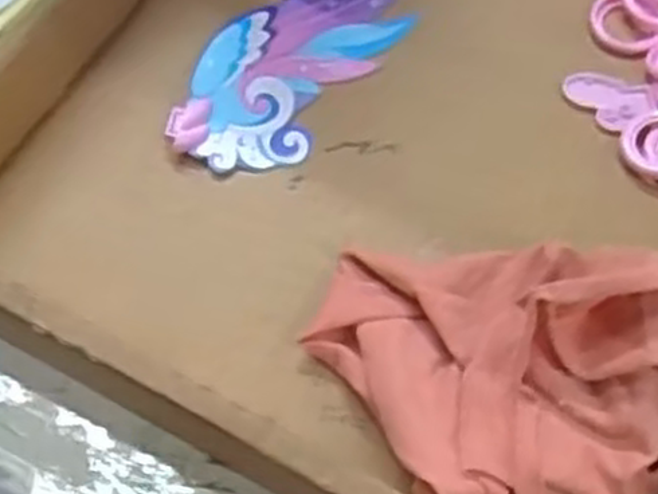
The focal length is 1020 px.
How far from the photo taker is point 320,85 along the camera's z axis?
1.673ft

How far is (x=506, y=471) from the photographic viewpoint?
0.376m

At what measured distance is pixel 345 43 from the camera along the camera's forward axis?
521 mm

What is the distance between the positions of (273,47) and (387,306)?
155 millimetres

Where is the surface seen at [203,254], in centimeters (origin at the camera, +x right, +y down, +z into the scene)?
(-5.7, 0.4, 46.6)

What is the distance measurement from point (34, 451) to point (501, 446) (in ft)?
0.627

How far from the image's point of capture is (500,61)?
1.700 feet

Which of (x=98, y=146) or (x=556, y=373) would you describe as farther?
(x=98, y=146)

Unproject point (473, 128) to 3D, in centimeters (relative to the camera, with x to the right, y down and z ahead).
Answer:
(6.9, -5.6, 49.9)

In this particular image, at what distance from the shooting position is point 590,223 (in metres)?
0.474

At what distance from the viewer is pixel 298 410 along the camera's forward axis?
1.388 feet

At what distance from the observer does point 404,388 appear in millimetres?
404

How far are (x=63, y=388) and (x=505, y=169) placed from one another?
0.741ft

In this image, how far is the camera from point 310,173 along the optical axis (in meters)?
0.486

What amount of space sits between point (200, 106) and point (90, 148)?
55mm

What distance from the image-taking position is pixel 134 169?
48.3 centimetres

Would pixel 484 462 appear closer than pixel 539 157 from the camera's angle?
Yes

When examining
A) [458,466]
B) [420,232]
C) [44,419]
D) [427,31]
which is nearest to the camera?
[458,466]

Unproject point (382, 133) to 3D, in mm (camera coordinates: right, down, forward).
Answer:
(25, -53, 497)

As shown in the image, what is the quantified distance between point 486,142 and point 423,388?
144 mm

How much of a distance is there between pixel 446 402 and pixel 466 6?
22.8 cm

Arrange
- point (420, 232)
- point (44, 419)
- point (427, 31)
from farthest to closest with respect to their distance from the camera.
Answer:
point (427, 31) > point (420, 232) > point (44, 419)

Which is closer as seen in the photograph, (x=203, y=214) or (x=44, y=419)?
(x=44, y=419)
